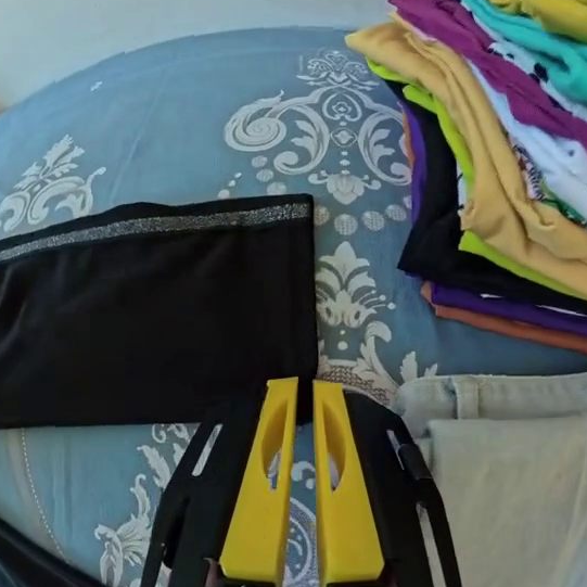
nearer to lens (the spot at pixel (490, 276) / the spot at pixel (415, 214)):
the spot at pixel (490, 276)
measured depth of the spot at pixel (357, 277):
217 millimeters
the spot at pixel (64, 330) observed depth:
210 millimeters
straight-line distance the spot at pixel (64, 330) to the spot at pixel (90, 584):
204 millimeters
